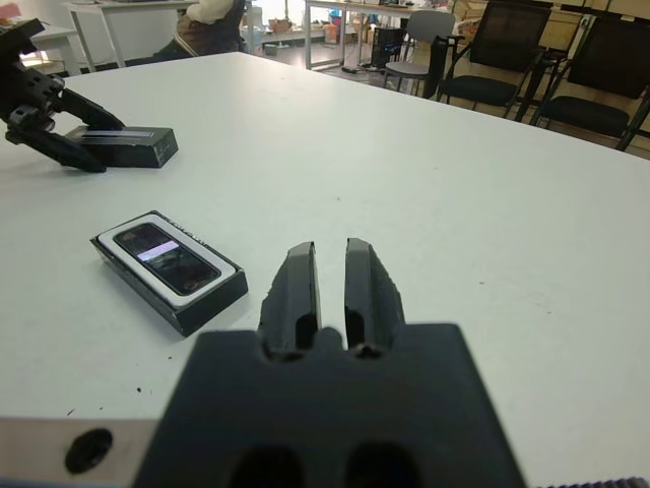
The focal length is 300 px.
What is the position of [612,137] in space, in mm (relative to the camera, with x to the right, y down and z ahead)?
(1585, -704, 1684)

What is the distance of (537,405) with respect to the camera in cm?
16.2

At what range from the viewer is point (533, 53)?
1766mm

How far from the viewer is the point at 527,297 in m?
0.218

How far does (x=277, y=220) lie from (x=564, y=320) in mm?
233

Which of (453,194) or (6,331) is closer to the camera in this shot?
(6,331)

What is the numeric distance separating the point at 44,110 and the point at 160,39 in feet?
11.536

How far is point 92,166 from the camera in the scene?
1.053 feet

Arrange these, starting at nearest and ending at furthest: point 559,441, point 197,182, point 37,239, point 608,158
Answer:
point 559,441 → point 37,239 → point 197,182 → point 608,158

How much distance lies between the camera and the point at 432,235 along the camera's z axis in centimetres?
26.8

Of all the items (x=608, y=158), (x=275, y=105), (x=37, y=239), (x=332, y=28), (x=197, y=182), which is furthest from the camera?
(x=332, y=28)

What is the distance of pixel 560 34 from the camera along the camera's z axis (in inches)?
75.21

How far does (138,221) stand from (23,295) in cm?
8.9

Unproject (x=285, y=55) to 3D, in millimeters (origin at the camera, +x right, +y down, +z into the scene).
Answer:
(-605, -2497, 3654)

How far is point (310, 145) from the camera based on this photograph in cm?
40.0

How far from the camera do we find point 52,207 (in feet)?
0.907

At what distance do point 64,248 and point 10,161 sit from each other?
0.229 metres

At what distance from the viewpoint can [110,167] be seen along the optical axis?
0.336 m

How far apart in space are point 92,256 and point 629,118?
246.5cm

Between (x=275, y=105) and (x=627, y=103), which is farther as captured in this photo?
(x=627, y=103)

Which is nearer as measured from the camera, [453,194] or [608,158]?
[453,194]

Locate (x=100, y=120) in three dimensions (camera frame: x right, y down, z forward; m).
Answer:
(-0.272, -0.162, 0.343)

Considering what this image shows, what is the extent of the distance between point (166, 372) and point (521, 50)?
246.0cm
